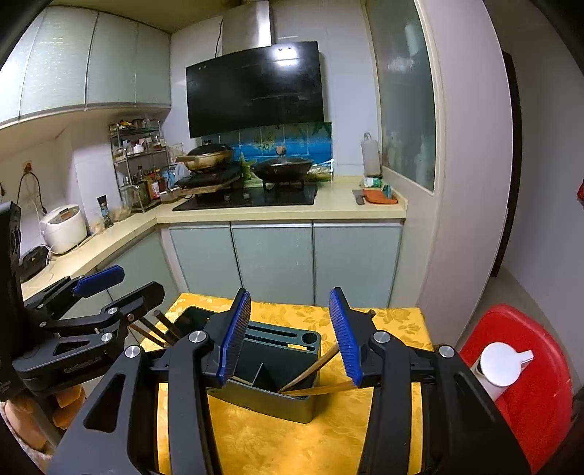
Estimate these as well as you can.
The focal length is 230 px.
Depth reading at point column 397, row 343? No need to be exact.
~3 in
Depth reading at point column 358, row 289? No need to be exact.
~40 in
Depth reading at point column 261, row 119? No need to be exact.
~45 in
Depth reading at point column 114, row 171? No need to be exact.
~41 in
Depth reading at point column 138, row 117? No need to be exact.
~42 in
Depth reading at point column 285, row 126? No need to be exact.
~50 in
